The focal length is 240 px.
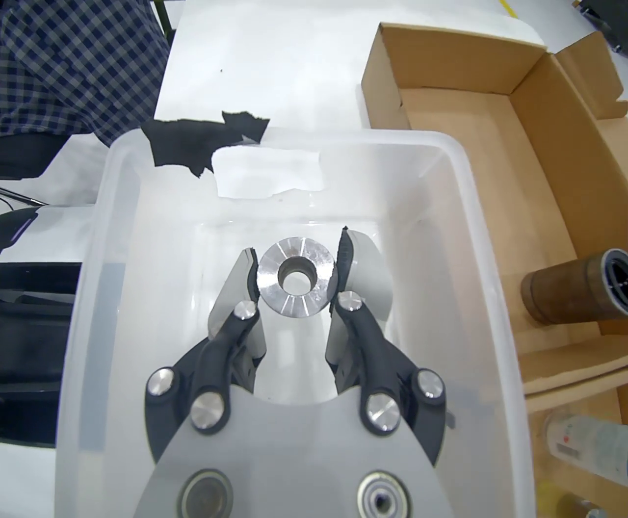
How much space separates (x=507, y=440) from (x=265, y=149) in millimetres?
185

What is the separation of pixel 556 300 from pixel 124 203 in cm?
31.6

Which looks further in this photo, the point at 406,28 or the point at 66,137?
the point at 66,137

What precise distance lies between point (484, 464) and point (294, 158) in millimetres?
191

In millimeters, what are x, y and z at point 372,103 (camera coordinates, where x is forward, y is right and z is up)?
(248, 70, 157)

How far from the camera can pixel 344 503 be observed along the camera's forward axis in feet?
0.140

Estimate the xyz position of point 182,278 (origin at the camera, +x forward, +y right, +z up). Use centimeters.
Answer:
(19.6, -10.5, -2.5)

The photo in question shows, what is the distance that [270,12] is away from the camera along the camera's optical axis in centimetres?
31.6

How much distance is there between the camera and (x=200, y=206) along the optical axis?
192 mm

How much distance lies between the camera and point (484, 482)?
0.330 ft

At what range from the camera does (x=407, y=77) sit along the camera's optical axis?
265 millimetres

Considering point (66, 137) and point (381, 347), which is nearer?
point (381, 347)

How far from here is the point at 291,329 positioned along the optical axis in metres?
0.192

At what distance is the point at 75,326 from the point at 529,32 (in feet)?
2.295

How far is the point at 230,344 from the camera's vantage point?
0.076 meters

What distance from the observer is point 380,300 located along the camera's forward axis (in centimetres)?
9.8

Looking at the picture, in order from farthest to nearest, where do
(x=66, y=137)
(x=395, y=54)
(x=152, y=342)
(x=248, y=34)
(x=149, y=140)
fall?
(x=66, y=137) → (x=248, y=34) → (x=395, y=54) → (x=152, y=342) → (x=149, y=140)
